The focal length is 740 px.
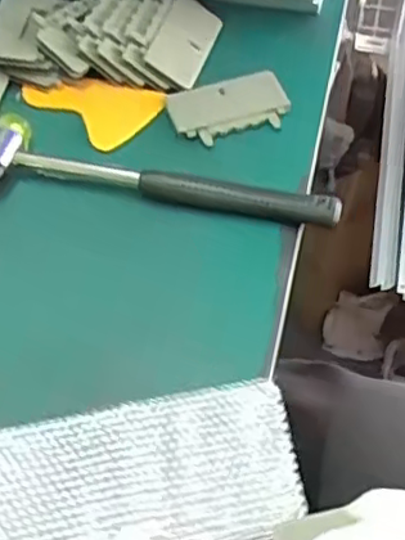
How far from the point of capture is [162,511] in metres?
0.377

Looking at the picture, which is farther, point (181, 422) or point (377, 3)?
point (377, 3)

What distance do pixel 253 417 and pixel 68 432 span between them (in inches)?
3.98

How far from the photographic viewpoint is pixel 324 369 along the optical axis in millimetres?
680

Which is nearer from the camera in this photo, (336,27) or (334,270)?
(336,27)

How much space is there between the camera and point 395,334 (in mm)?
1234

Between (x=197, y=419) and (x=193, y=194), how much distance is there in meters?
0.162

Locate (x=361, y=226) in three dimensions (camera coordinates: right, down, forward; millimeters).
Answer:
(270, -72, 1249)

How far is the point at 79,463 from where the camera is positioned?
39.6 centimetres

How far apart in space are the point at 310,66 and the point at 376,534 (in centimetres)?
46.1

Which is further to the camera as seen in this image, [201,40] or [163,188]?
[201,40]

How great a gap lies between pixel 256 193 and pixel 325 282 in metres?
0.763

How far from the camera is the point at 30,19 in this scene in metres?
0.582

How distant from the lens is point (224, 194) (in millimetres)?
494

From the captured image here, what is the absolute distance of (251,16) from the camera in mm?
648

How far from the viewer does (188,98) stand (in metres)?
0.559

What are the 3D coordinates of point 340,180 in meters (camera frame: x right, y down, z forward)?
(0.230, -0.148, 1.239)

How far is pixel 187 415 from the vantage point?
40.4 cm

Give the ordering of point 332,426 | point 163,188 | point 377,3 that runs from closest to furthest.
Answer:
point 163,188, point 332,426, point 377,3

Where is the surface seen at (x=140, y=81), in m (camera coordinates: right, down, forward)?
(-0.045, -0.139, 0.572)

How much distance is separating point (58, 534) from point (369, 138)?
100.0 cm

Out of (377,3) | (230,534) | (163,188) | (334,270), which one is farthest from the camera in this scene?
(334,270)

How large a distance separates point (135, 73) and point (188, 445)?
0.980ft
